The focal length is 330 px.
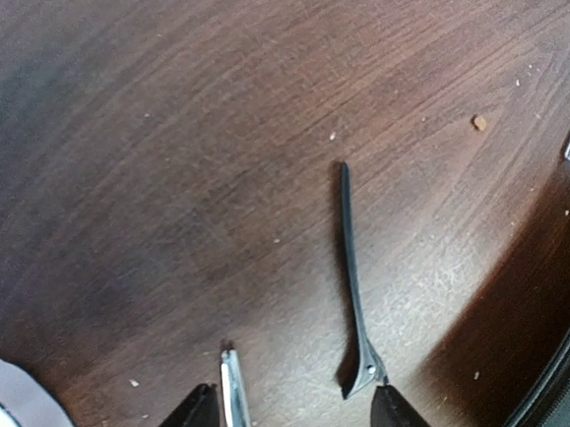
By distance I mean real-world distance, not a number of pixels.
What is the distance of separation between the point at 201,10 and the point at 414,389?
235 millimetres

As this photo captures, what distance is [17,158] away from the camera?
14.2cm

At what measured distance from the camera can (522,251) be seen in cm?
16.1

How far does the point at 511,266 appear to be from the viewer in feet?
0.527

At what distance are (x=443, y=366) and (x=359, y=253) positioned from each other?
0.085 metres

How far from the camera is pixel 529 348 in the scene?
16.2 centimetres

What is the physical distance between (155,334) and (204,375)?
3.2 centimetres

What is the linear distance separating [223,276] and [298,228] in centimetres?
4.1

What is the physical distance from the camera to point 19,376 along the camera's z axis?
0.427 feet

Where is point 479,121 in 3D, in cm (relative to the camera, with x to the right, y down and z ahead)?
(10.8, -5.2, 15.8)

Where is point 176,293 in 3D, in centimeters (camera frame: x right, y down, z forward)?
(-5.1, 3.7, 14.8)

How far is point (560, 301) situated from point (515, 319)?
4.6cm

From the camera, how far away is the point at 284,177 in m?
0.152

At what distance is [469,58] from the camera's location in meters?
0.159

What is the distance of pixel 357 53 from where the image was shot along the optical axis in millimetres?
154

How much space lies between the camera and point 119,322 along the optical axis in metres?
0.146

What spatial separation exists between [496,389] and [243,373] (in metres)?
0.160

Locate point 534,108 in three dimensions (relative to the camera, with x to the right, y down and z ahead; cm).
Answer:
(15.7, -6.9, 16.2)
